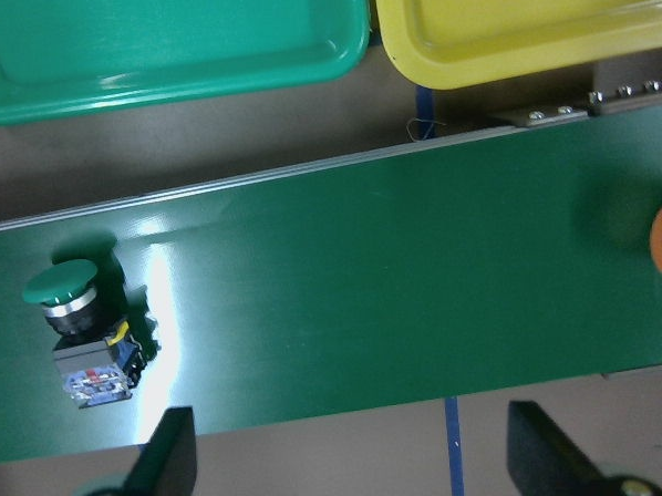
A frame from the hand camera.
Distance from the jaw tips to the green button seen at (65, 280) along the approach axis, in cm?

Roughly 11.2 cm

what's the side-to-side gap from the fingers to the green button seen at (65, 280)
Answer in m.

Left 0.140 m

